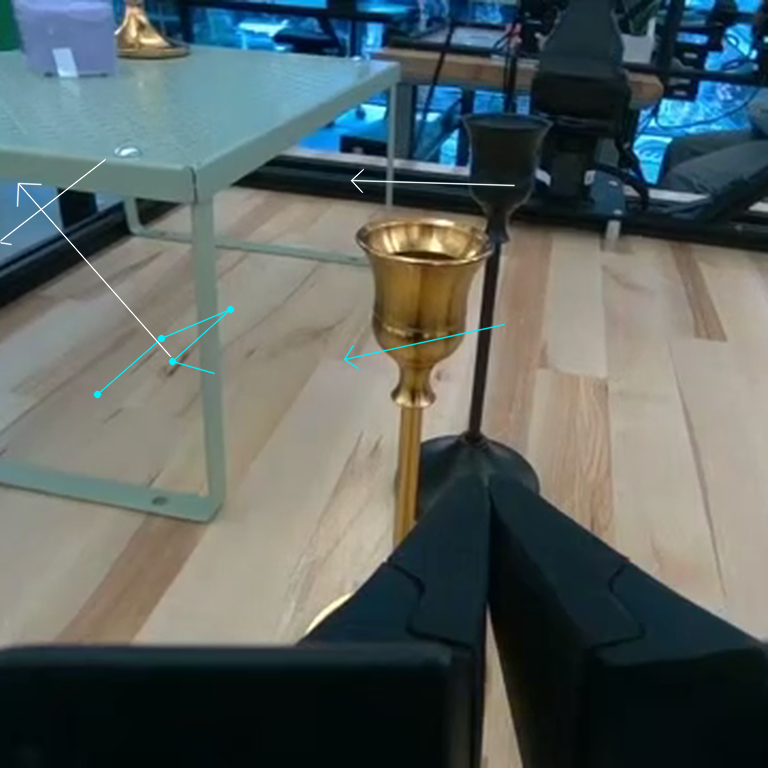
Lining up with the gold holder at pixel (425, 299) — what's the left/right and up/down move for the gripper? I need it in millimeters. left 10 mm, then up 20 mm
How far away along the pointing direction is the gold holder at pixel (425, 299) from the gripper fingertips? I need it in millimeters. 66 mm
